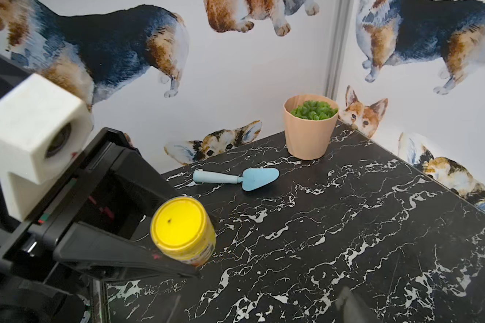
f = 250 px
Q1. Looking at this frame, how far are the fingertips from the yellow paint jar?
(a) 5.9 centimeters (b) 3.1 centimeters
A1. a

